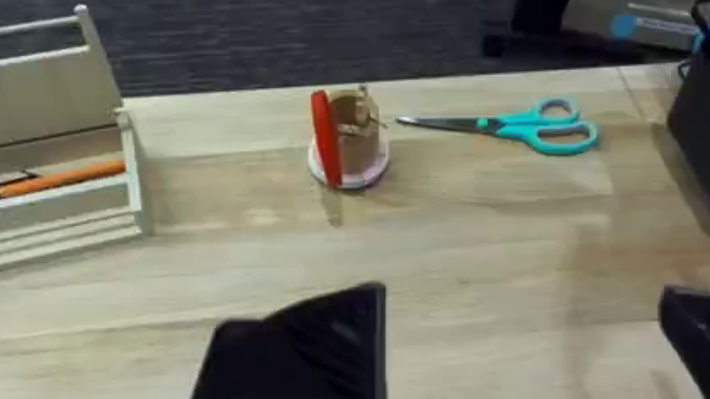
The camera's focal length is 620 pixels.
[request] Am I right that point column 634, row 26 is closer to the camera than the teal-handled scissors @ column 503, row 126, or not? (yes/no)
[reply] No
[request] Am I right that the beige organiser @ column 11, row 155 is closer to the camera than point column 445, row 29, or not? (yes/no)
[reply] Yes
[request] Am I right that point column 48, row 299 is closer to the camera than point column 332, row 14, or not? (yes/no)
[reply] Yes
[request] Am I right that point column 707, row 12 is closer to the camera than point column 165, row 102, or not? (yes/no)
[reply] No
[request] what depth is point column 265, row 308 at
Answer in centimeters.
[reply] 53.4
